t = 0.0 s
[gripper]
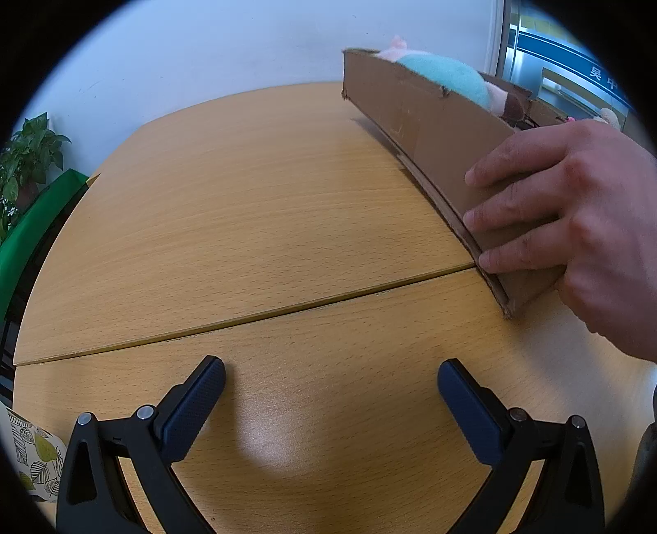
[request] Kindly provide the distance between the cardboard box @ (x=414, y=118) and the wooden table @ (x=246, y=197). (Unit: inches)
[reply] roughly 5.6 inches
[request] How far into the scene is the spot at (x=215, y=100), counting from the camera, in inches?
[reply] roughly 19.8 inches
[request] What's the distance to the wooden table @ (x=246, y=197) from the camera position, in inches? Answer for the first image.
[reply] roughly 6.8 inches
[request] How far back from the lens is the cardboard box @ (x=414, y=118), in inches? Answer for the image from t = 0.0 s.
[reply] roughly 6.1 inches
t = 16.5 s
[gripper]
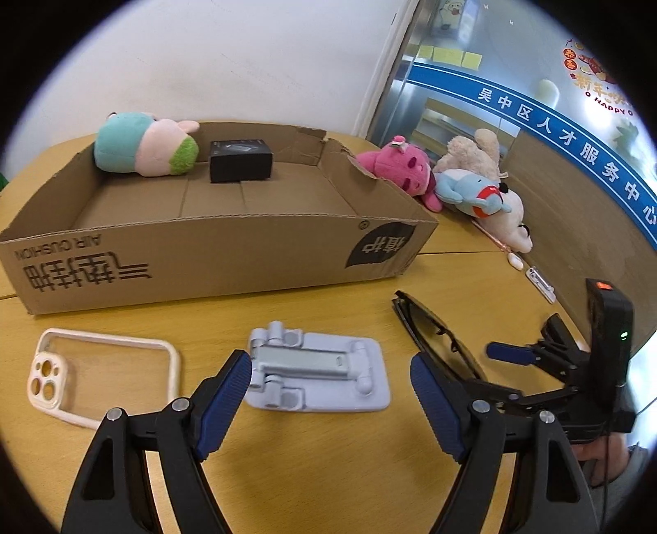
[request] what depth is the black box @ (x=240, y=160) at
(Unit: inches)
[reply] roughly 12.8 inches
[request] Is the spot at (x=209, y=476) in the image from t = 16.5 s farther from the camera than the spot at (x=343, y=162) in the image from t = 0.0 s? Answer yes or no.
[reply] no
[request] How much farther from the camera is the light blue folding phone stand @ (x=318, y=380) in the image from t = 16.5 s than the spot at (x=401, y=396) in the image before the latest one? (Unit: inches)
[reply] 2.4 inches
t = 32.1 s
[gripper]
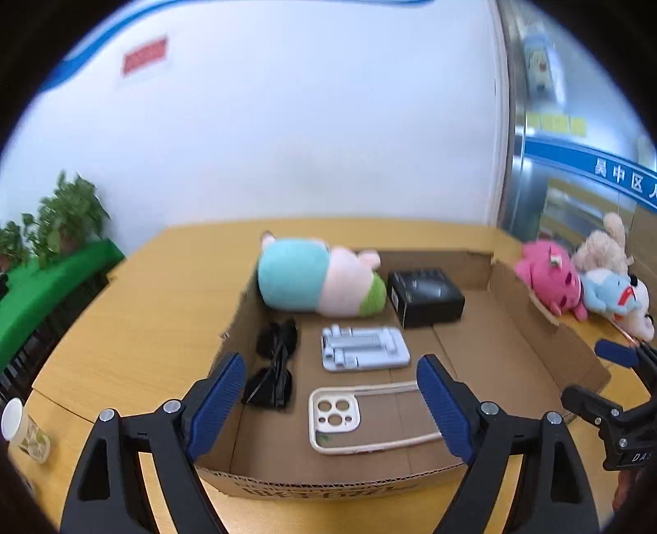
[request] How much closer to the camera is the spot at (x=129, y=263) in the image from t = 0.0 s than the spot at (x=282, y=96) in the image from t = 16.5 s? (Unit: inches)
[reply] 23.2 inches
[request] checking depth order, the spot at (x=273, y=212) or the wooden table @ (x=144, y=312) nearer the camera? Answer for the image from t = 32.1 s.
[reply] the wooden table @ (x=144, y=312)
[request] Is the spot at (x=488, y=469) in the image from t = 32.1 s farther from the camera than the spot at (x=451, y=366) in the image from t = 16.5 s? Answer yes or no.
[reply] no
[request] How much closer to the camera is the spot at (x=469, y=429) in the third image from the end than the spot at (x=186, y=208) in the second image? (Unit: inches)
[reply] 7.8 inches
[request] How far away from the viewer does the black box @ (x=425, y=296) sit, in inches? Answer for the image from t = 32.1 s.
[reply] roughly 13.9 inches
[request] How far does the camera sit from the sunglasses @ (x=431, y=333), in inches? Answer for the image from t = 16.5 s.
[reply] roughly 10.0 inches
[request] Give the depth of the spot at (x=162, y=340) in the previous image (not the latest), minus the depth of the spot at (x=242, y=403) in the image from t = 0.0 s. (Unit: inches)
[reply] 2.2 inches
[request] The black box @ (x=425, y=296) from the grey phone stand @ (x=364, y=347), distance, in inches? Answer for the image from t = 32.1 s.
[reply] roughly 4.9 inches
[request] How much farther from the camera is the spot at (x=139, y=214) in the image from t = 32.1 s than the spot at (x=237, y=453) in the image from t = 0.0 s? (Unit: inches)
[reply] 27.5 inches
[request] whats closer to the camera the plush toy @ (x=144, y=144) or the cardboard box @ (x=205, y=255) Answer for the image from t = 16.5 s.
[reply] the cardboard box
